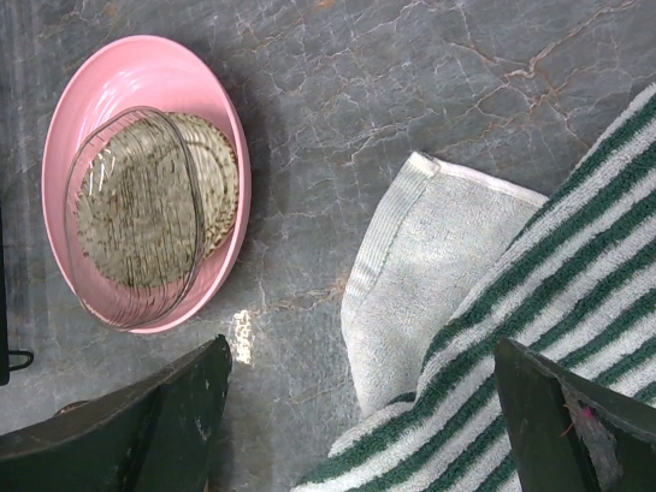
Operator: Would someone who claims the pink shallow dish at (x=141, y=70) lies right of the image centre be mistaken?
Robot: yes
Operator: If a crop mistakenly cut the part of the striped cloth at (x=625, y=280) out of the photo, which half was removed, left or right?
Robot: right
